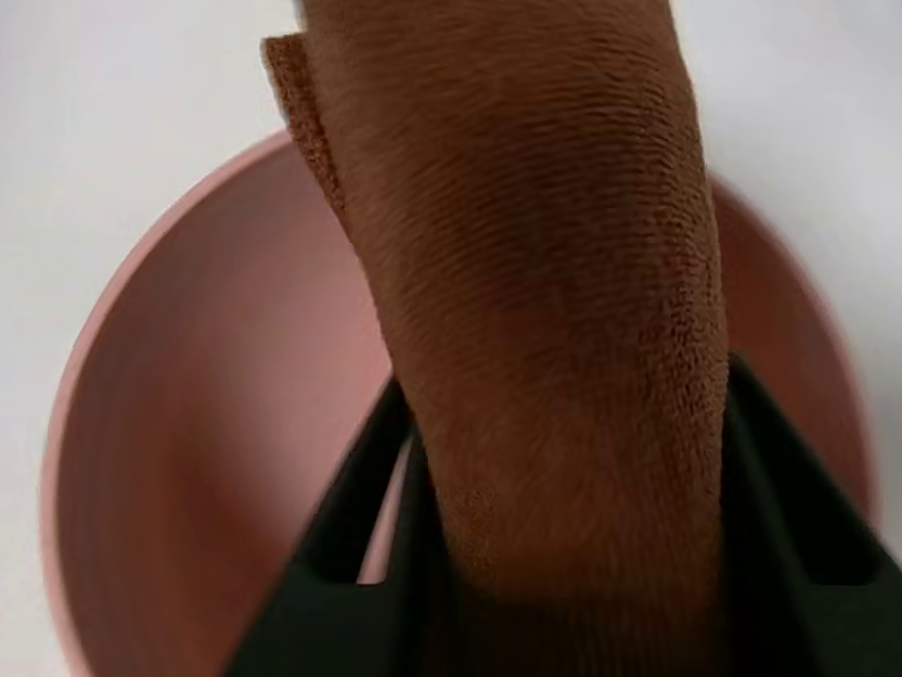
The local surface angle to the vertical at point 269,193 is 20 deg.
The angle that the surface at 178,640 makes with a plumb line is 22 deg.
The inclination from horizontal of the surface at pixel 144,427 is 72 deg.
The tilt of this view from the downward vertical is 17 deg.
